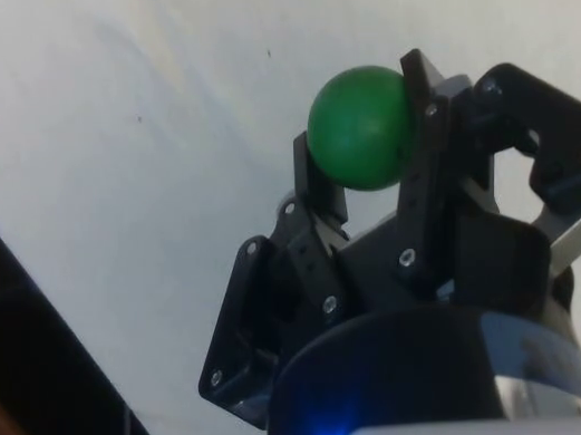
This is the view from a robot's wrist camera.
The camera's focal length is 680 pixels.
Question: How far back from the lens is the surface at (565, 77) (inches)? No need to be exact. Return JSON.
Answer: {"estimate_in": 17}

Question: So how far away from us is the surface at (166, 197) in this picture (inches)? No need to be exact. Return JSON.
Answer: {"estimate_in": 21}

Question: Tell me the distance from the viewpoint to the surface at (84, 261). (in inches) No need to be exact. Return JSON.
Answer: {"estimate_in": 24}

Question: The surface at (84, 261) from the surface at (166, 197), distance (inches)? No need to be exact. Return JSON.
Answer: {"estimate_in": 4}

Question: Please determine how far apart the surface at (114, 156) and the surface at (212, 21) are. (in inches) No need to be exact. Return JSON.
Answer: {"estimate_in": 6}

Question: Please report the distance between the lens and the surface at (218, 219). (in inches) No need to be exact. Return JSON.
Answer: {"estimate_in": 22}

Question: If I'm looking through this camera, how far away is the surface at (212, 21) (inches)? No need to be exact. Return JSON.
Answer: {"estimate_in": 17}

